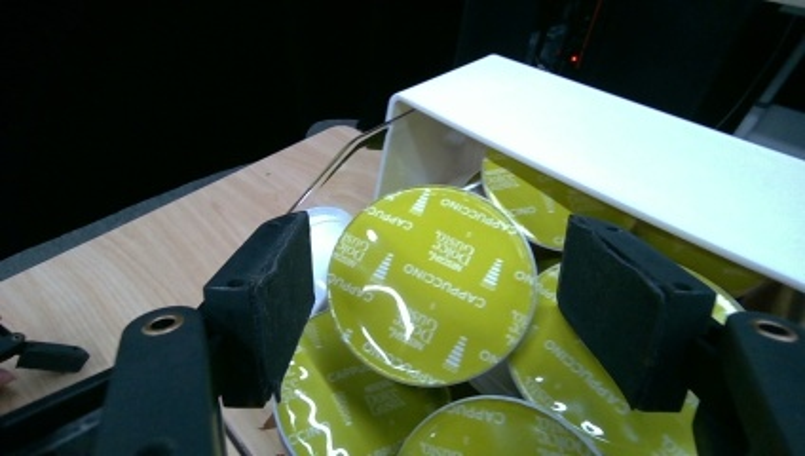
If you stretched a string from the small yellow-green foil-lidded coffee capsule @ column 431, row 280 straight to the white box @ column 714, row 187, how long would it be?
9 centimeters

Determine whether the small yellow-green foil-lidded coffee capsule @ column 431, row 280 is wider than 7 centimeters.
no

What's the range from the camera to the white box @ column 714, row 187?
12 centimeters

